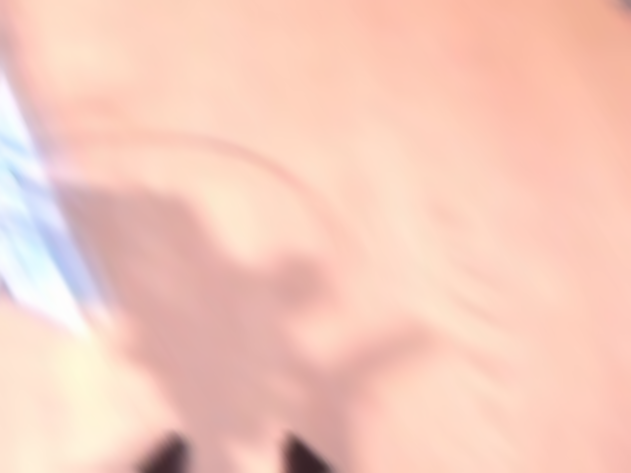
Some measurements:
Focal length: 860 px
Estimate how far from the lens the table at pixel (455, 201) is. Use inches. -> About 20.0 inches.
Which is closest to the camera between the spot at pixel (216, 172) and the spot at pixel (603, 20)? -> The nearer one is the spot at pixel (216, 172).
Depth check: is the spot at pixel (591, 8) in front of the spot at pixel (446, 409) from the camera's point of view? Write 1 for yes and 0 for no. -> 0
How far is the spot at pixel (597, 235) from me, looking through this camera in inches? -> It's 19.7 inches away.
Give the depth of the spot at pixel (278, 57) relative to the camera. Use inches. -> 22.0 inches, roughly.
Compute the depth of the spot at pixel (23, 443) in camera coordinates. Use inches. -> It's 16.4 inches away.
